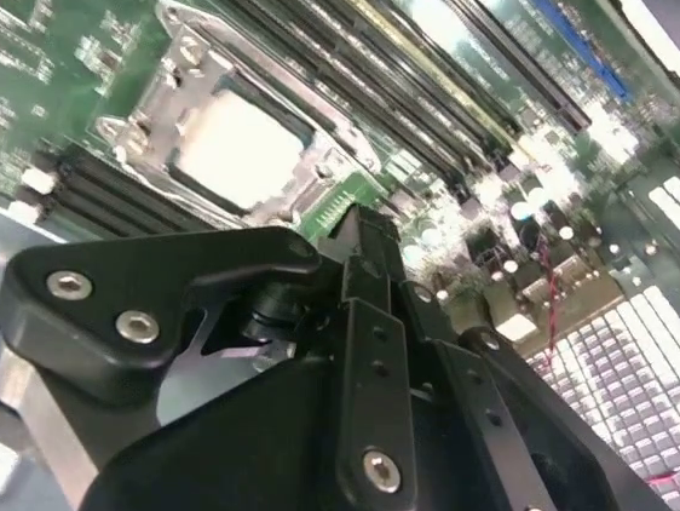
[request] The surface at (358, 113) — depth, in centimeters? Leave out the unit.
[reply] 19.5
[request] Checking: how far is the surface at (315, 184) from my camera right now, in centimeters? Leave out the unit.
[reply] 21.2
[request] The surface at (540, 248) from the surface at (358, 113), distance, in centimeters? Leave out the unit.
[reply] 10.2
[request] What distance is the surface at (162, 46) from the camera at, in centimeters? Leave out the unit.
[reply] 17.9
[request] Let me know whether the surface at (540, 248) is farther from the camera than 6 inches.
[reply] Yes.
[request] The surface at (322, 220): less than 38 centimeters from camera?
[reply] Yes.
